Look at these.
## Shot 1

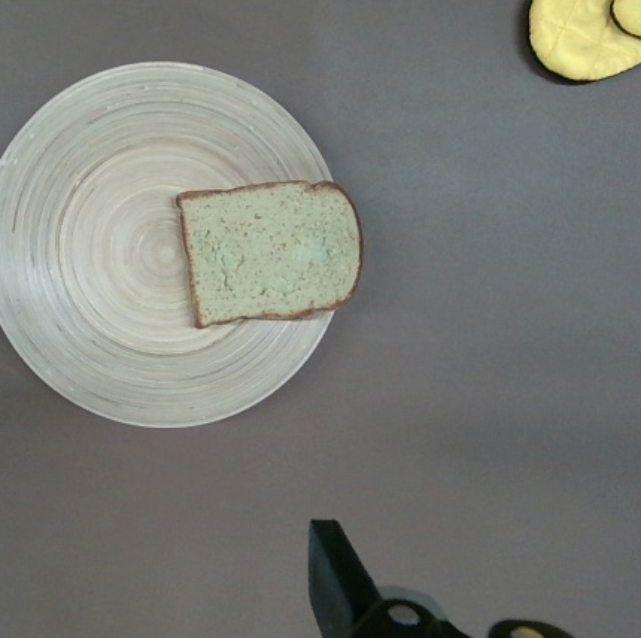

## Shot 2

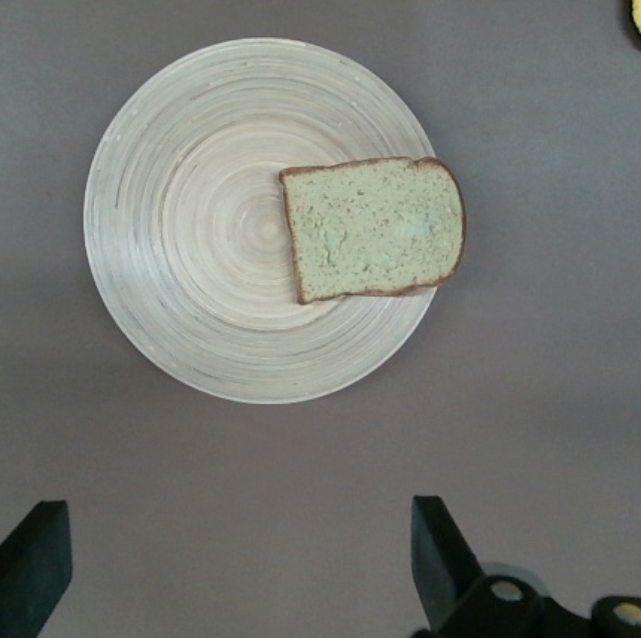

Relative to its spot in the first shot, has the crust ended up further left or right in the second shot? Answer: right
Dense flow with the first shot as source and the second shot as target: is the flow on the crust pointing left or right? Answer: right
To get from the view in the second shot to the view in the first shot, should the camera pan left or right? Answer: right
